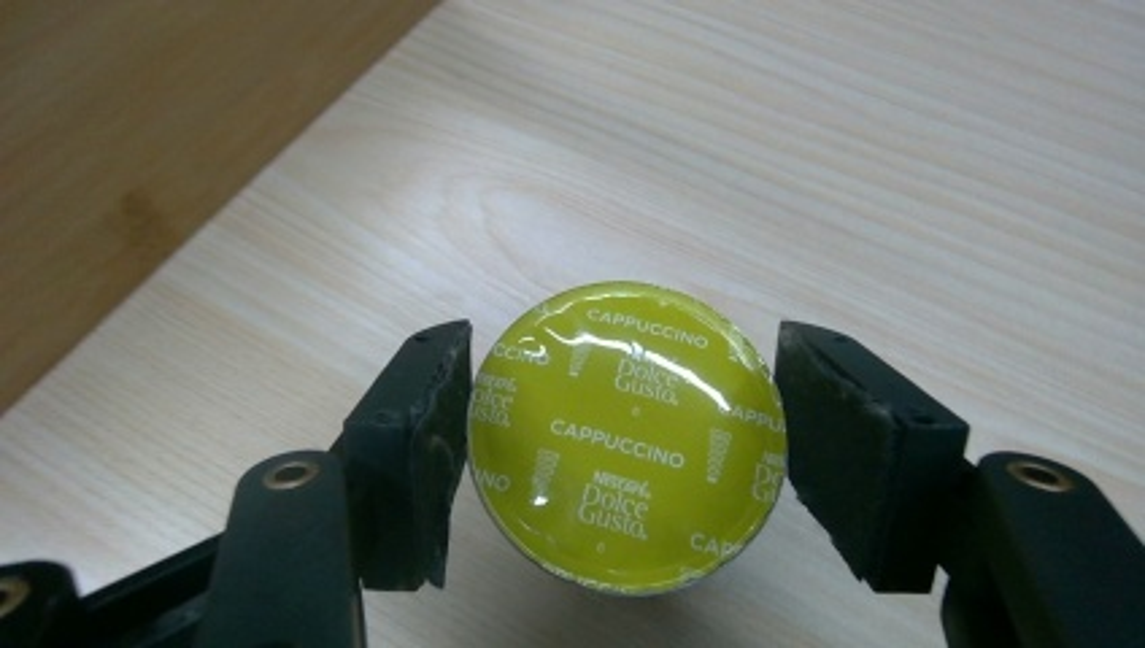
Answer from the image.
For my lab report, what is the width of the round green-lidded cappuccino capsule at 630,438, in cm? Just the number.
4.4
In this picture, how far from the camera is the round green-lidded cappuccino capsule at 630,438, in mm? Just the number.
80
